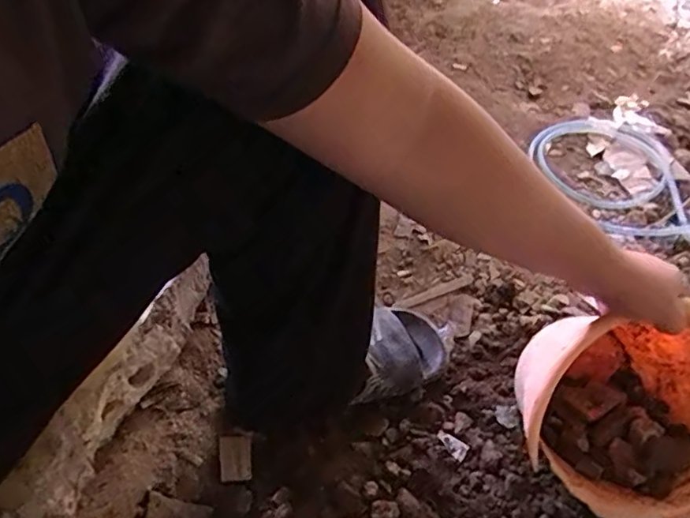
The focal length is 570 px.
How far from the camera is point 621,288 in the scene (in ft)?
1.727

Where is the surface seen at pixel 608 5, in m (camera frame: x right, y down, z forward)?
(0.688, -0.660, 1.500)

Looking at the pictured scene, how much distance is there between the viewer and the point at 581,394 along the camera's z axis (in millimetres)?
712

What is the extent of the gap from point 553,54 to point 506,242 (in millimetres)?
984

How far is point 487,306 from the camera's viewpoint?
33.44 inches

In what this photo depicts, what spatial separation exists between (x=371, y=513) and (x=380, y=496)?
0.024 m

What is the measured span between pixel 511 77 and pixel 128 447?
1.020 m

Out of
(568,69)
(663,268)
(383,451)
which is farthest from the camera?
(568,69)

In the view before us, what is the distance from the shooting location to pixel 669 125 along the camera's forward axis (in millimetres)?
1157

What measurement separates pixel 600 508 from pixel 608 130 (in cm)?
79.2

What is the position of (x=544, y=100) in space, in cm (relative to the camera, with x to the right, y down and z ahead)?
(41.7, -33.1, 120.2)

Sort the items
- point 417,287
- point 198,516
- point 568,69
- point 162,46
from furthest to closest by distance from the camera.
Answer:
point 568,69, point 417,287, point 198,516, point 162,46

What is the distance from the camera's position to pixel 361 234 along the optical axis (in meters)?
0.567

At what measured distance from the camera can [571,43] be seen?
1.331 m

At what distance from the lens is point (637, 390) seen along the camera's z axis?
720 mm

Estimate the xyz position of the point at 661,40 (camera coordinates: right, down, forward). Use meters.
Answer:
(0.771, -0.532, 1.401)

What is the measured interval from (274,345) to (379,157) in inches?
10.25

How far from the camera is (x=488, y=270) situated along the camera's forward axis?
2.888 ft

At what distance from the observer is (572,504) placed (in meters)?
0.678

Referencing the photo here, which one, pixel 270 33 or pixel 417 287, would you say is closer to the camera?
pixel 270 33

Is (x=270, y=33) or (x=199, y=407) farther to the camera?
(x=199, y=407)

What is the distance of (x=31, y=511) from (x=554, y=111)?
1122mm

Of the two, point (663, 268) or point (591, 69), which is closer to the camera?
point (663, 268)
